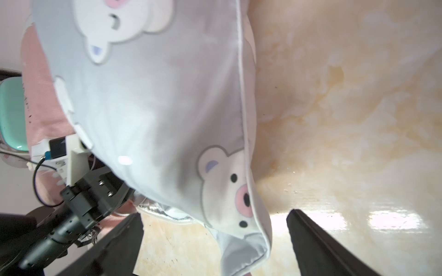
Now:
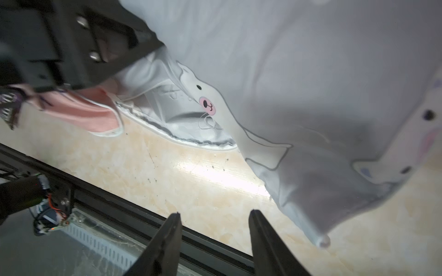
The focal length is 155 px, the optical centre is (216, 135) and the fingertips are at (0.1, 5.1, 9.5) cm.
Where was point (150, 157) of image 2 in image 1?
[167, 239]
